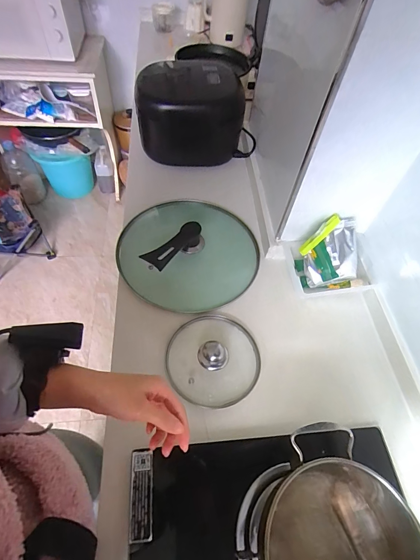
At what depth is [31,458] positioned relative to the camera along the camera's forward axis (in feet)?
1.123

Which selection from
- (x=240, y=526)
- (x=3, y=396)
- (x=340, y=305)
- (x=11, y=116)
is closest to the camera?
(x=3, y=396)

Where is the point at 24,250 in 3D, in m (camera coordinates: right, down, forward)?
(-0.850, -0.136, 1.456)

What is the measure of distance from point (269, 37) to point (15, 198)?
4.178ft

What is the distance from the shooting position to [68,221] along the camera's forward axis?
1655 millimetres

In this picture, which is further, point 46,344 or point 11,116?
point 11,116

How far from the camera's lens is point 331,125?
51.0cm

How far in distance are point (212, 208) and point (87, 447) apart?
61.3cm

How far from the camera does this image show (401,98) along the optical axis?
488 millimetres

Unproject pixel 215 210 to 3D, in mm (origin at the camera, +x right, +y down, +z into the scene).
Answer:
(15, -178, 812)

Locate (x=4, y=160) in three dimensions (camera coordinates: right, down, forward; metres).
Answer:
(-0.988, -0.574, 1.528)

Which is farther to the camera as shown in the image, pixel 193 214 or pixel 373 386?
pixel 193 214

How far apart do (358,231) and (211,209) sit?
34.8 centimetres

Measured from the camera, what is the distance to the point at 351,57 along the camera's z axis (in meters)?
0.420

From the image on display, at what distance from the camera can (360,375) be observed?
1.954 ft

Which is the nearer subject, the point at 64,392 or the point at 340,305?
the point at 64,392

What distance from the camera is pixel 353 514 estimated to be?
402mm

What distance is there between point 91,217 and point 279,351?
4.677 ft

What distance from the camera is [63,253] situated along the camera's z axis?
1565 millimetres

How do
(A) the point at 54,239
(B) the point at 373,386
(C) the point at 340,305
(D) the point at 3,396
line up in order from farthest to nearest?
(A) the point at 54,239
(C) the point at 340,305
(B) the point at 373,386
(D) the point at 3,396

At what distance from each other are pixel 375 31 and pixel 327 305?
0.441 m

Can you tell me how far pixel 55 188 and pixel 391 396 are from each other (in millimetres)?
1735

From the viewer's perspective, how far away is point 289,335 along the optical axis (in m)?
0.625
